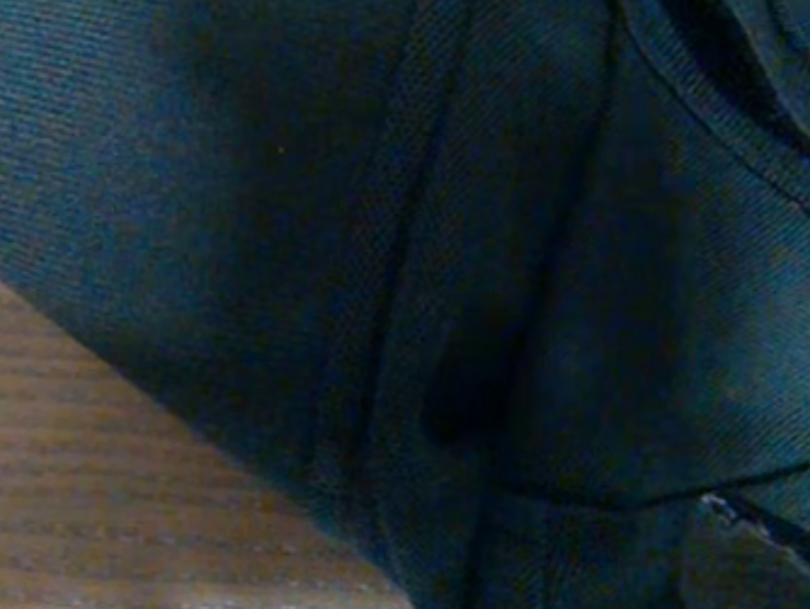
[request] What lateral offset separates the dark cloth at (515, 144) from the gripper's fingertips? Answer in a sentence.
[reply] The lateral offset of the dark cloth at (515, 144) from the gripper fingertips is 0.028 m right.
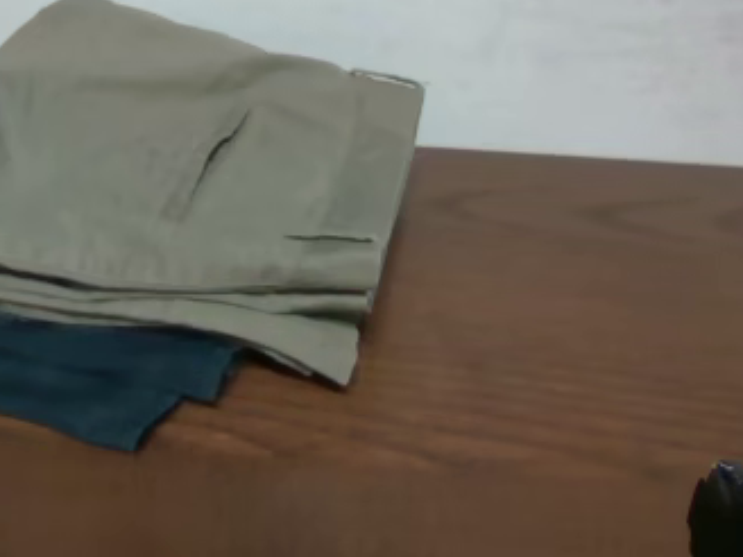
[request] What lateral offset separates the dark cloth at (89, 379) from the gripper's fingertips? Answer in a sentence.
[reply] The lateral offset of the dark cloth at (89, 379) from the gripper fingertips is 0.113 m left.
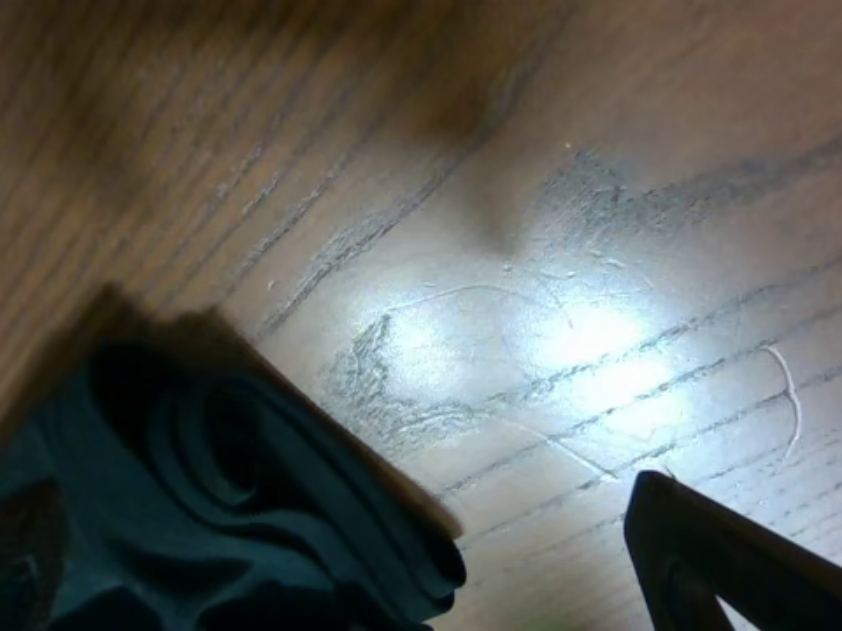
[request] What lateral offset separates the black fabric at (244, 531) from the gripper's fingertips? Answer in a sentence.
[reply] The lateral offset of the black fabric at (244, 531) from the gripper fingertips is 0.028 m left.
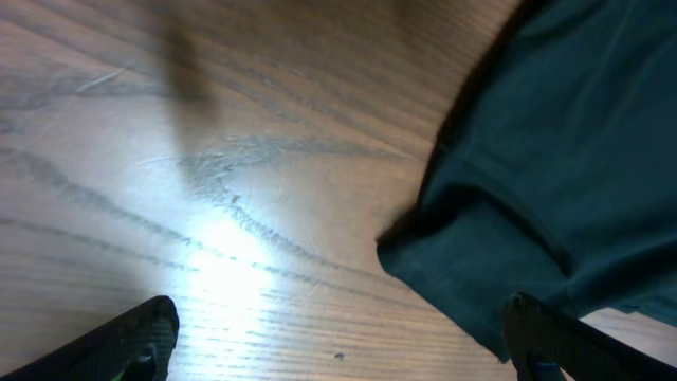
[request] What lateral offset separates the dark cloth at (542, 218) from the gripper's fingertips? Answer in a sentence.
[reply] The lateral offset of the dark cloth at (542, 218) from the gripper fingertips is 0.136 m right.
